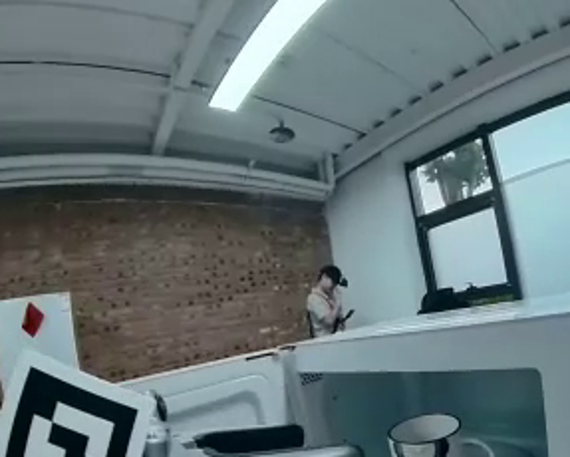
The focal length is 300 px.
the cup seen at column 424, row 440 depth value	0.225 m
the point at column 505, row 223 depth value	2.080 m
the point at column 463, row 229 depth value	2.453 m
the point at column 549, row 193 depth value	1.799 m
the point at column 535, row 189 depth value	1.909 m
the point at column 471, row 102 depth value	2.361 m
